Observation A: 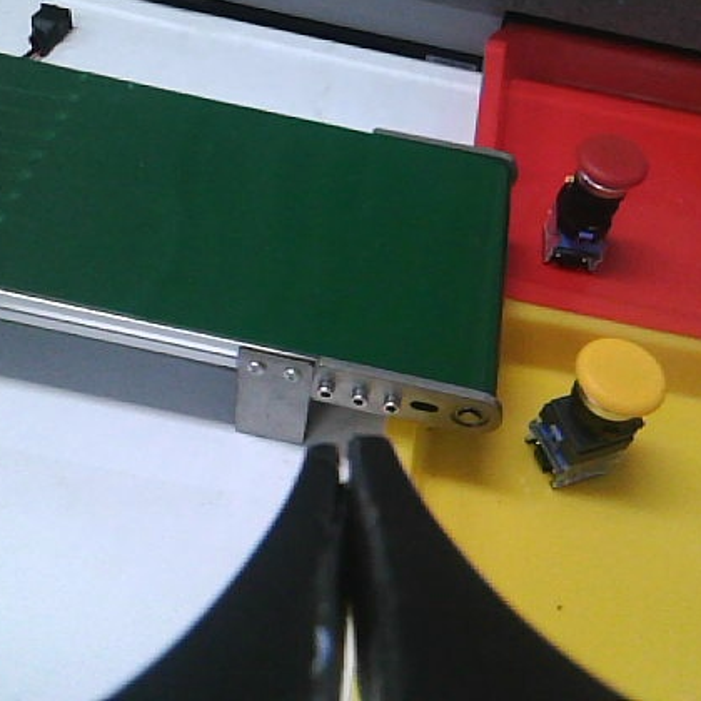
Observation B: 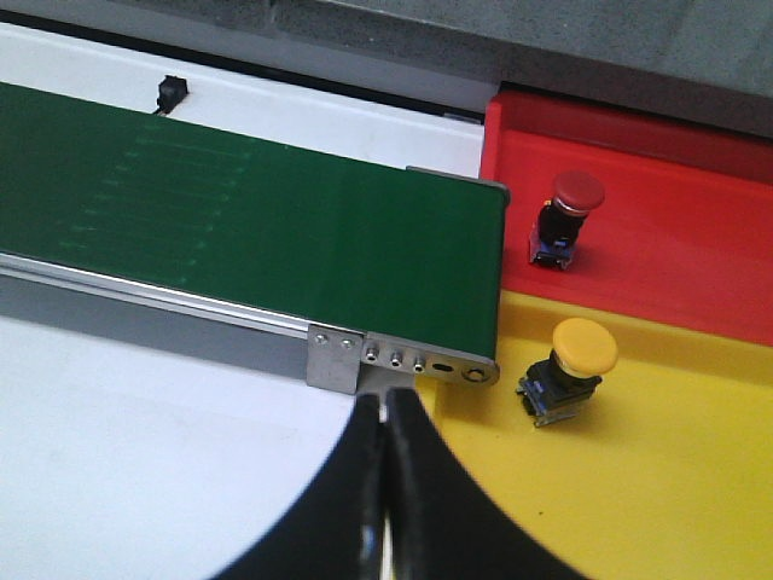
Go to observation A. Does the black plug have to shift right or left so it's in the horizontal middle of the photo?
right
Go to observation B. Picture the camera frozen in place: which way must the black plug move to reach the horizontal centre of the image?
right
